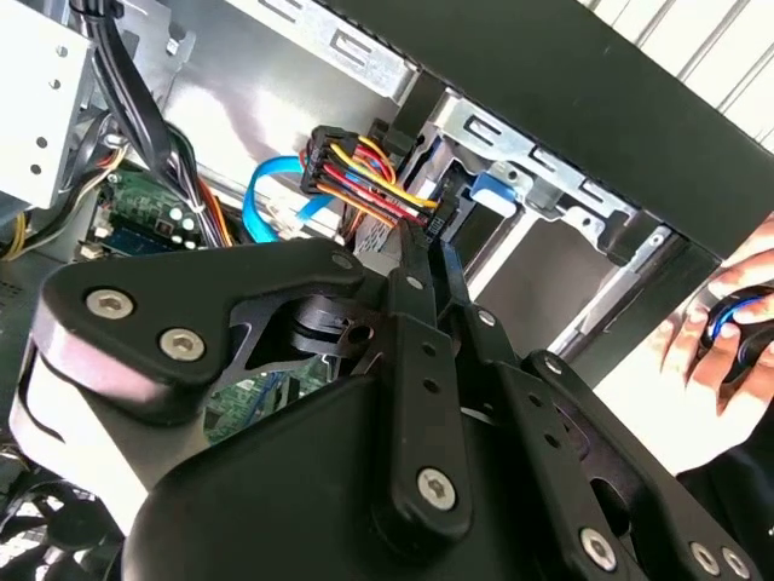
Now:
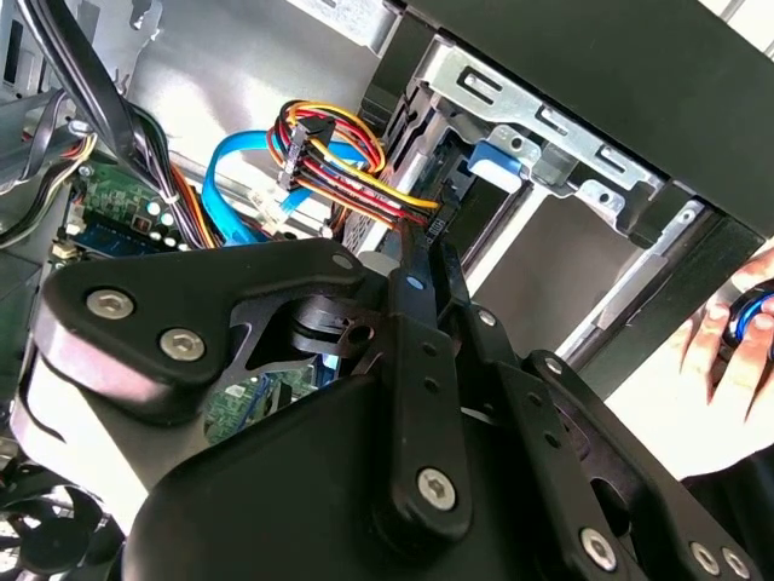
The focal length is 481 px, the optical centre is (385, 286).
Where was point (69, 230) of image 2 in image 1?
[98, 233]
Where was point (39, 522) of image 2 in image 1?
[62, 503]
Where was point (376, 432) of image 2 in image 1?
on the gripper
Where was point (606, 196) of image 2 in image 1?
[588, 220]
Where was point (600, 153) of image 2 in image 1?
[582, 186]
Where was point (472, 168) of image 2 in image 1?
[474, 196]
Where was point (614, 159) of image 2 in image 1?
[595, 191]
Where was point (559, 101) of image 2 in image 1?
[548, 145]
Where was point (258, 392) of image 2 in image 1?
[267, 386]
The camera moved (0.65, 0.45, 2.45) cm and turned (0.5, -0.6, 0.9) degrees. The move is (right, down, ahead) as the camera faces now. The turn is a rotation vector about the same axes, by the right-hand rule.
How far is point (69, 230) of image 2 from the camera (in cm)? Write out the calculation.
Same point in image 1: (98, 233)
Lens distortion: small
Without the rotation = (98, 233) rotated by (-0.5, 0.6, -0.9) degrees = (104, 242)
Shift in x = 104 - 69 = 35 px
Pixels from centre = 104 - 385 = -281 px
Depth = (focal length * move right - pixels from centre * move ahead) / shift = (481 * 0.65 - (-281) * 2.45) / 35 = (312.65 - (-688.45)) / 35 = 1001.1 / 35 = 28.6 cm
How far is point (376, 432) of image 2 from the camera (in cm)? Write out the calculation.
Same point in image 1: it moves with the camera, so can't triangulate
Estimated depth ~ 8.0 cm
